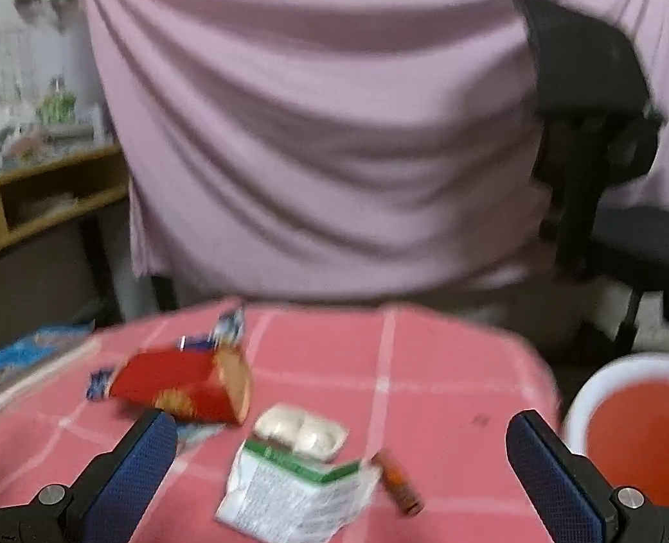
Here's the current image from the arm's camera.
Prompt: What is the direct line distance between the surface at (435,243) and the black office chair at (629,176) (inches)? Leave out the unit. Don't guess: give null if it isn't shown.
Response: 21.6

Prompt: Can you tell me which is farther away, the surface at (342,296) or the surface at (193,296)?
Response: surface at (193,296)

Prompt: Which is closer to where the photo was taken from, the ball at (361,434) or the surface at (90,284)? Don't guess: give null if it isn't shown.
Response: null

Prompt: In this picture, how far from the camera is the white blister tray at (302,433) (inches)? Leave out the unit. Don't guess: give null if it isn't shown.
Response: 8.0

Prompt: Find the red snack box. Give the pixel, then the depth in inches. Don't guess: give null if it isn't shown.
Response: (186,385), 8.3 inches

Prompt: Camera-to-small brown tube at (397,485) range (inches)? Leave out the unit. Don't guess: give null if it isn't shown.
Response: 6.6

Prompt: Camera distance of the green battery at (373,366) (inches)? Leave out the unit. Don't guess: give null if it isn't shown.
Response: null

